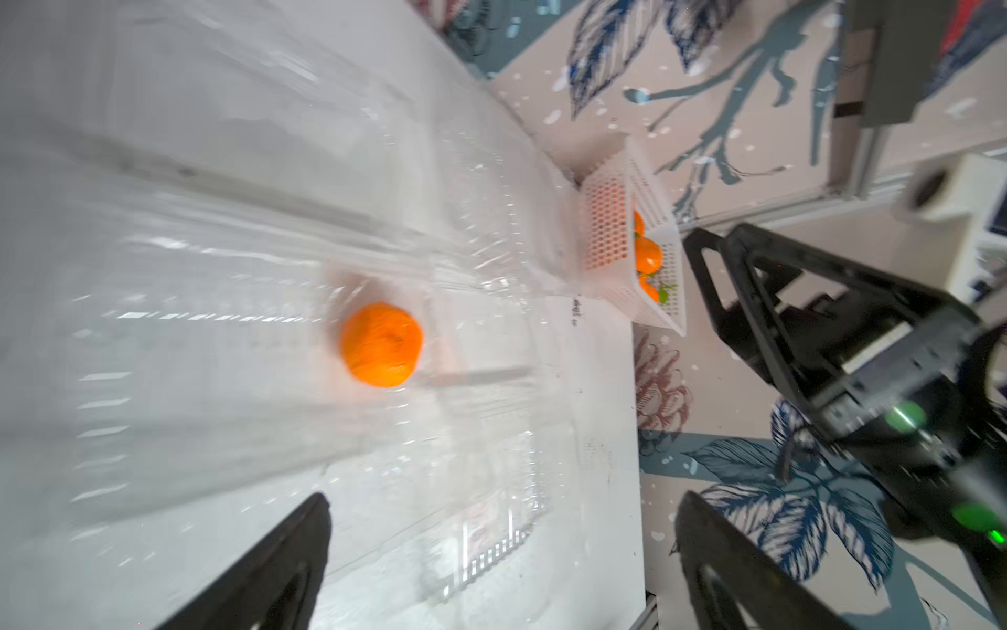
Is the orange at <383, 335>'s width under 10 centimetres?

Yes

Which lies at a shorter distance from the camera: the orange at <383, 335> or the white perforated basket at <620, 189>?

The orange

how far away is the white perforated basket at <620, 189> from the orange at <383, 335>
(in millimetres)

473 millimetres

